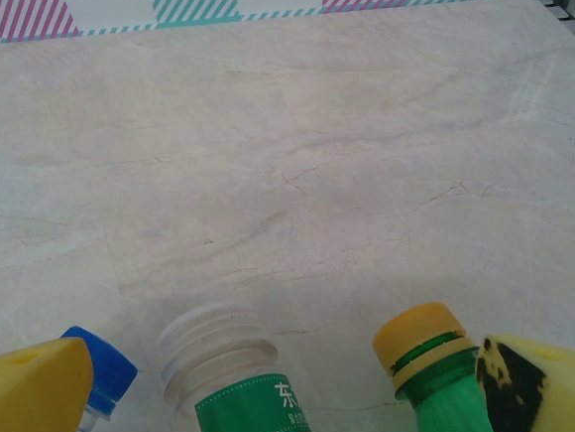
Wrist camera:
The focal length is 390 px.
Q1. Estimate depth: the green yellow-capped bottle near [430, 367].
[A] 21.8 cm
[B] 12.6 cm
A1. [B]

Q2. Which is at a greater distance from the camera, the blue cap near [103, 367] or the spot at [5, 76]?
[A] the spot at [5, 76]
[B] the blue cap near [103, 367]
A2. [A]

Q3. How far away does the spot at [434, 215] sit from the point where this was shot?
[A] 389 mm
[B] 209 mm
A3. [B]

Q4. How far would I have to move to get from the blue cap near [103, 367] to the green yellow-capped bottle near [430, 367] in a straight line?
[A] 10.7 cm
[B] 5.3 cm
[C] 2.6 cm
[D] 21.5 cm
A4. [A]

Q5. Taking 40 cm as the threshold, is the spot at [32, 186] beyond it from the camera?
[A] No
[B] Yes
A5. [A]

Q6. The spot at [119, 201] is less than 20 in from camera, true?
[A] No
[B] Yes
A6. [B]

